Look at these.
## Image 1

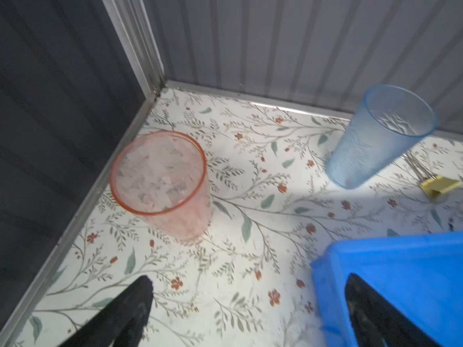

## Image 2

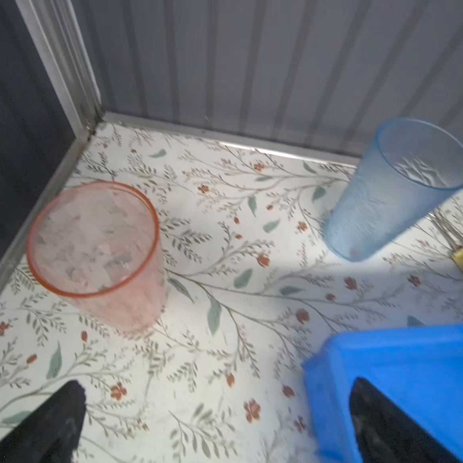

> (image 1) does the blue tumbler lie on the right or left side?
right
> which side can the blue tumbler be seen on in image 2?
right
